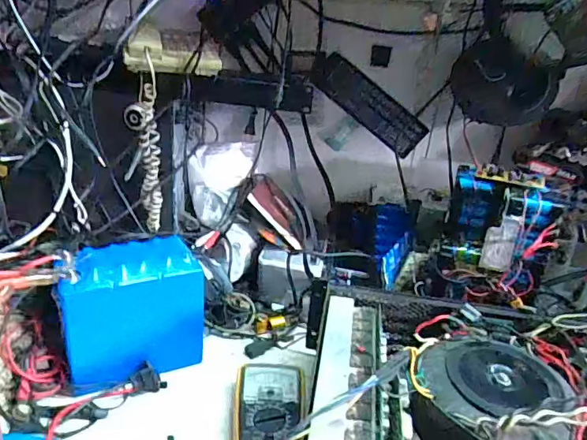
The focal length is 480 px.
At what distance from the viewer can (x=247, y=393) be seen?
0.610 m

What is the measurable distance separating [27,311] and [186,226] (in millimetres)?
289

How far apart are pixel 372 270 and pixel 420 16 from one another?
1.462ft

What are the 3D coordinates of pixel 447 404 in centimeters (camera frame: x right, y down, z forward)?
(16.7, 20.0, 51.8)

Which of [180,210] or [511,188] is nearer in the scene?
[511,188]

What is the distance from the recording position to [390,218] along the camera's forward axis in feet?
2.674

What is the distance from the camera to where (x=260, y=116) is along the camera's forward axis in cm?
90.3

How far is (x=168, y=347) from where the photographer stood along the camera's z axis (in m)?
0.686

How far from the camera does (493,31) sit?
0.752m

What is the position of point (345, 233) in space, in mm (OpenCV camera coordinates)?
(94, 23, 858)

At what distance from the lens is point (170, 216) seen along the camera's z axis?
2.753ft

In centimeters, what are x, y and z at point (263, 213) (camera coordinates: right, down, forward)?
(-5.2, -1.2, 84.3)

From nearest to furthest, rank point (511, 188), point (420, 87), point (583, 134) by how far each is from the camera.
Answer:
point (511, 188)
point (583, 134)
point (420, 87)

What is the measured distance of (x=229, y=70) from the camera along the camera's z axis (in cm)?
87.3

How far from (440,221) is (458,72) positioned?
26.6 cm

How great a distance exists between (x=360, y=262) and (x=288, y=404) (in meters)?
0.314

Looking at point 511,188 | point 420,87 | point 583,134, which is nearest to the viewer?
point 511,188

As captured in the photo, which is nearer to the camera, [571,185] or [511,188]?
[511,188]

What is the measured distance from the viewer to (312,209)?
2.867 ft

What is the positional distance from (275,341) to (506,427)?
383mm

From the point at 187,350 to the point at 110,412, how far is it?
0.132m

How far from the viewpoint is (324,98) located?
2.963 feet

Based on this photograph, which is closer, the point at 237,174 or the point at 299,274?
the point at 299,274
